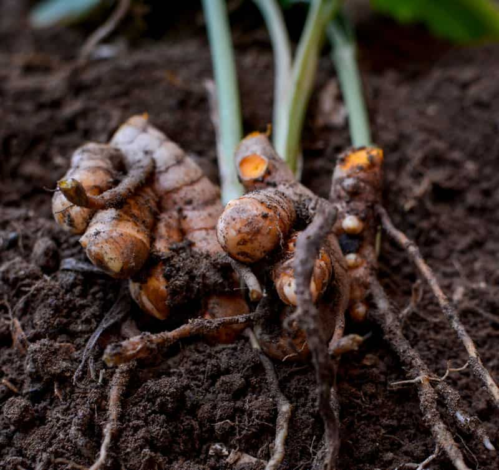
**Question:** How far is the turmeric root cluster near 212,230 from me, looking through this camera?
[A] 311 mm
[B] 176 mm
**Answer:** A

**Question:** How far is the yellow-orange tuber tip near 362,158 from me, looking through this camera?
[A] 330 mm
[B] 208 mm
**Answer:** A

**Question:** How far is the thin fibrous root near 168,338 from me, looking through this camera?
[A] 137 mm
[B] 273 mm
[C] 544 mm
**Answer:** B

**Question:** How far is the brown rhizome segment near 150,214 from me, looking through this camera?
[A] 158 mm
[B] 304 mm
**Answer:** B

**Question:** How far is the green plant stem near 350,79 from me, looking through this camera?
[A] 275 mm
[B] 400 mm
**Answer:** B

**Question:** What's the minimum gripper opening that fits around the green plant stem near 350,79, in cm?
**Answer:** 1.0 cm

